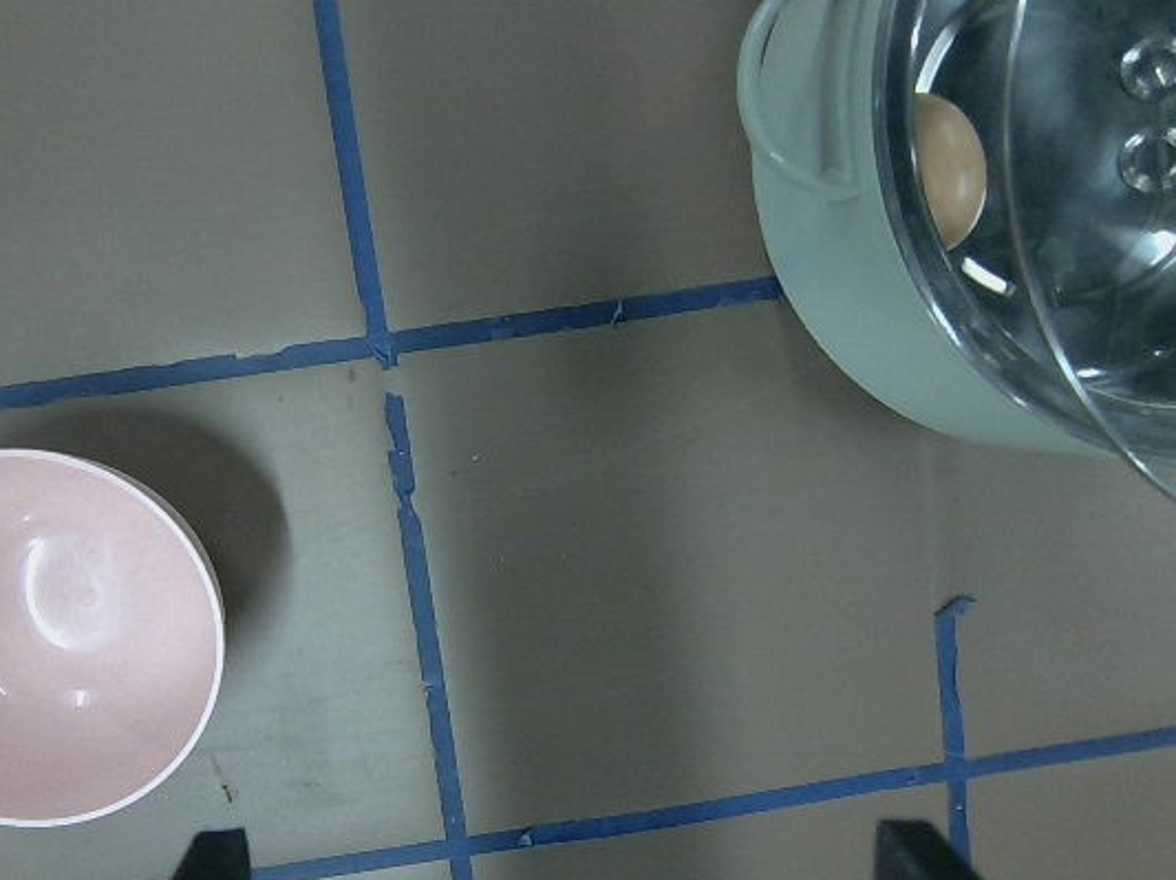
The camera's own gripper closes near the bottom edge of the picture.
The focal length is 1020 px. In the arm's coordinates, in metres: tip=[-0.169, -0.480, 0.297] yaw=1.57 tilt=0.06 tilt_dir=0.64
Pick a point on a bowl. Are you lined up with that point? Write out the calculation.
Bowl: pixel (25, 620)
Where the gripper would land: (480, 513)
Error right in the image ≈ -0.200 m
Error up in the image ≈ -0.042 m
Image right, in the arm's axes = (cos(yaw), sin(yaw)) = (cos(1.57), sin(1.57)) = (0.001, 1.000)
Image up, in the arm's axes = (-sin(yaw), cos(yaw)) = (-1.000, 0.001)
Move = error right × image right + error up × image up = -0.200 × (0.001, 1.000) + (-0.042) × (-1.000, 0.001) = (0.042, -0.200) m
Goal = tip + move = (-0.169, -0.480) + (0.042, -0.200) = (-0.127, -0.680) m
Length of the move = √(0.042² + (-0.200)²) = 0.204 m
Lined up (within 0.02 m)? 0.204 ≥ 0.02, so no
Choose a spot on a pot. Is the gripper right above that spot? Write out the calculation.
Pot: pixel (952, 334)
Where the gripper would land: (480, 513)
Error right in the image ≈ 0.145 m
Error up in the image ≈ 0.078 m
Image right, in the arm's axes = (cos(yaw), sin(yaw)) = (cos(1.57), sin(1.57)) = (0.001, 1.000)
Image up, in the arm's axes = (-sin(yaw), cos(yaw)) = (-1.000, 0.001)
Move = error right × image right + error up × image up = 0.145 × (0.001, 1.000) + 0.078 × (-1.000, 0.001) = (-0.078, 0.145) m
Goal = tip + move = (-0.169, -0.480) + (-0.078, 0.145) = (-0.247, -0.335) m
Length of the move = √((-0.078)² + 0.145²) = 0.165 m
Lined up (within 0.02 m)? 0.165 ≥ 0.02, so no
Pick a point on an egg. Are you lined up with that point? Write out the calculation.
Egg: pixel (947, 142)
Where the gripper would land: (480, 513)
Error right in the image ≈ 0.167 m
Error up in the image ≈ 0.146 m
Image right, in the arm's axes = (cos(yaw), sin(yaw)) = (cos(1.57), sin(1.57)) = (0.001, 1.000)
Image up, in the arm's axes = (-sin(yaw), cos(yaw)) = (-1.000, 0.001)
Move = error right × image right + error up × image up = 0.167 × (0.001, 1.000) + 0.146 × (-1.000, 0.001) = (-0.146, 0.167) m
Goal = tip + move = (-0.169, -0.480) + (-0.146, 0.167) = (-0.315, -0.313) m
Length of the move = √((-0.146)² + 0.167²) = 0.222 m
Lined up (within 0.02 m)? 0.222 ≥ 0.02, so no
